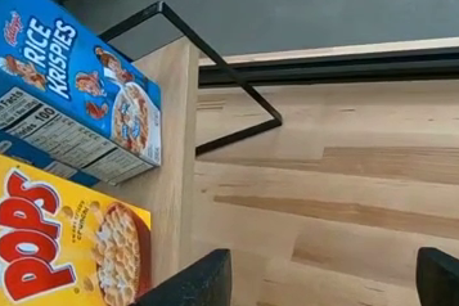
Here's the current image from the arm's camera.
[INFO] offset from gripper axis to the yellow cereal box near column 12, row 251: Left: 5.3 inches, down: 1.3 inches
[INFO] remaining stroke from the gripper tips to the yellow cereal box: 2.7 inches
